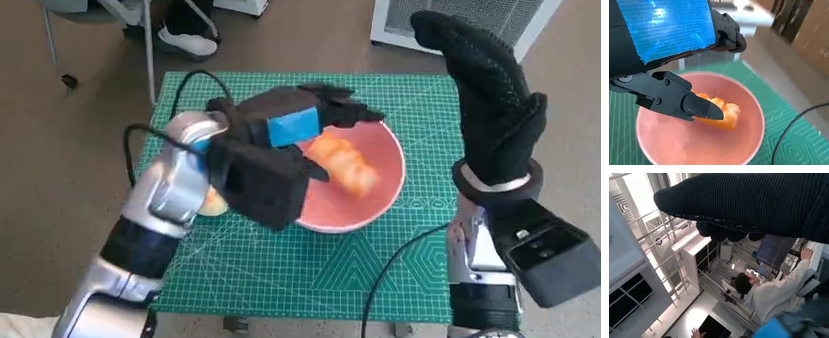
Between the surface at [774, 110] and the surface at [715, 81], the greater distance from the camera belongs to the surface at [774, 110].
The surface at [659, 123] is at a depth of 8.3 inches.
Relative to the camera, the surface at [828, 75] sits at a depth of 72.3 inches.
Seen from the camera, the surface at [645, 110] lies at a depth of 7.5 inches.
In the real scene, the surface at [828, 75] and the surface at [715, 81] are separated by 85.8 inches, point to point.
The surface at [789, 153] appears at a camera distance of 10.8 inches.
